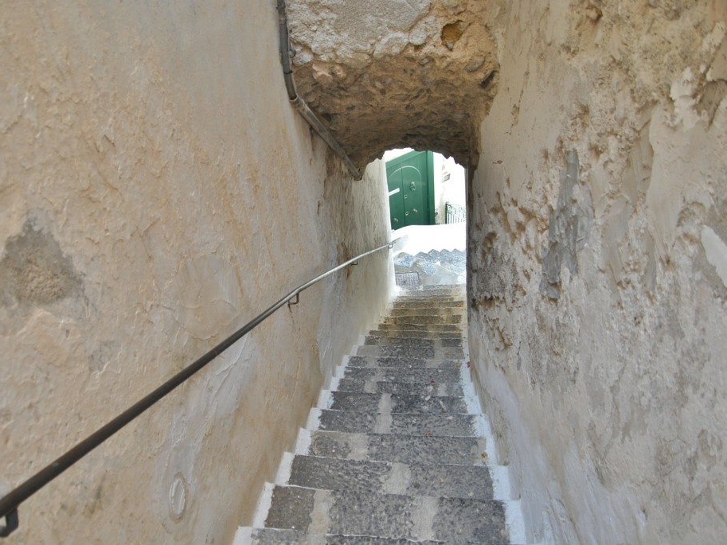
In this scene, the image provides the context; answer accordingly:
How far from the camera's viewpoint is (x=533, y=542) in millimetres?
1568

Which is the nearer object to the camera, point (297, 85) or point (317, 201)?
point (297, 85)

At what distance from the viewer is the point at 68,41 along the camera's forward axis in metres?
0.90

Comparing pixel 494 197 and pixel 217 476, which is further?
pixel 494 197

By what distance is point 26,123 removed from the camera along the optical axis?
0.79 meters

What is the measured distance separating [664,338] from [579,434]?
445 mm

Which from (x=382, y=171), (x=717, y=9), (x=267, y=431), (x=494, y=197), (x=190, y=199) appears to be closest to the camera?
(x=717, y=9)

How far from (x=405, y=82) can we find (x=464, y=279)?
617cm

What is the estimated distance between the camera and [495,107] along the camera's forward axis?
211cm

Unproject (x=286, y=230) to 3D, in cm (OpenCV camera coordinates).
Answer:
(-33, -18, 212)

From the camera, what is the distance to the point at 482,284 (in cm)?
264

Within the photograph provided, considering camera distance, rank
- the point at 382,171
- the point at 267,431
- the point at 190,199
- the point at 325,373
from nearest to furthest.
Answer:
the point at 190,199
the point at 267,431
the point at 325,373
the point at 382,171

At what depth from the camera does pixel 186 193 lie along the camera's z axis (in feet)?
4.23

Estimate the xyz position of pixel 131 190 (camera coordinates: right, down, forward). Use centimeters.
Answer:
(-49, -18, 106)

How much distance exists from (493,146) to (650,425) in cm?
151

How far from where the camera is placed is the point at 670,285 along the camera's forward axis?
856 mm

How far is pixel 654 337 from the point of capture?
2.94ft

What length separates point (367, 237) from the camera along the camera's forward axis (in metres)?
4.95

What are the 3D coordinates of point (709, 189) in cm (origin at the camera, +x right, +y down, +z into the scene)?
(50, -12, 75)

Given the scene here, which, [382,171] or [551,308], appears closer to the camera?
[551,308]

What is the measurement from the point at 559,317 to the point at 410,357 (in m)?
2.21

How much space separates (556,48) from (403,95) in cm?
112

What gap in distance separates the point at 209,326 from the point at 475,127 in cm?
169
